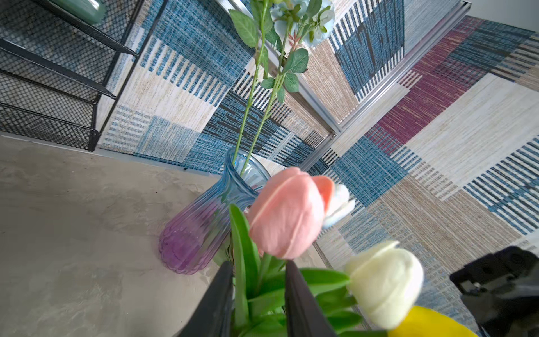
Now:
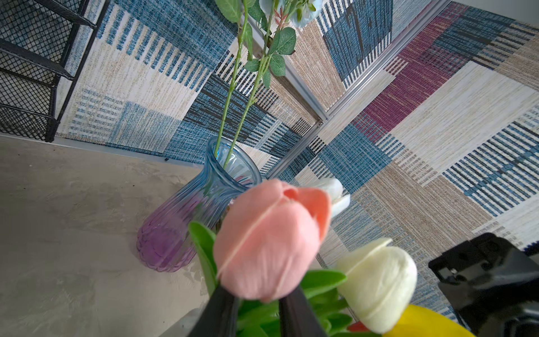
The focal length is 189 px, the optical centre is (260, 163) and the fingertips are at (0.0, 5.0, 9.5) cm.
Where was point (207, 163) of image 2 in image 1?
[225, 172]
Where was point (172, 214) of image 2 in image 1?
[191, 220]
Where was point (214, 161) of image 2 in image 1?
[232, 169]
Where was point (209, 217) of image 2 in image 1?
[225, 224]
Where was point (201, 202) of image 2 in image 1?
[219, 208]
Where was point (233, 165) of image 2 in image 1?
[248, 175]
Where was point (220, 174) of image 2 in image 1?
[238, 181]
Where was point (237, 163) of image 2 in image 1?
[252, 172]
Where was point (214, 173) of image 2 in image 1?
[232, 180]
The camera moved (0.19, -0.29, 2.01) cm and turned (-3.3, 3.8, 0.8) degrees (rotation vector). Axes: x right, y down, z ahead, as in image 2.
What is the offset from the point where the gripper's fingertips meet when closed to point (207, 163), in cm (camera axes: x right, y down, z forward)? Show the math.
In image 1: (225, 172)
Lens distortion: small
With the camera's turn undone = (225, 172) rotated by (3.3, -3.8, -0.8) degrees = (212, 162)
Disparity in x = 212 - 207 = 5 px, too small to triangulate
Estimated depth: about 24.8 cm
Right of the camera = (x - centre x) * depth / focal length = (207 - 260) * 24.8 / 189 = -7.0 cm
Down from the camera = (y - centre y) * depth / focal length = (163 - 163) * 24.8 / 189 = 0.0 cm
Offset = (right, down, depth) - fingertips = (-7.0, 0.0, 24.8) - (0.0, 5.0, 9.5) = (-7.0, -5.0, 15.3) cm
Between the fingers? no
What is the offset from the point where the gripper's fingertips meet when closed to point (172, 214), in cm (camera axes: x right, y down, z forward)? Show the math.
In image 1: (191, 220)
Lens distortion: small
With the camera's turn undone = (191, 220) rotated by (3.3, -3.8, -0.8) degrees = (178, 211)
Disparity in x = 178 - 172 = 6 px, too small to triangulate
Estimated depth: about 28.9 cm
Right of the camera: about -13.5 cm
Down from the camera: about 7.4 cm
Offset = (right, down, depth) - fingertips = (-13.5, 7.4, 28.9) - (0.0, 5.0, 9.5) = (-13.5, 2.4, 19.4) cm
Between the fingers? no
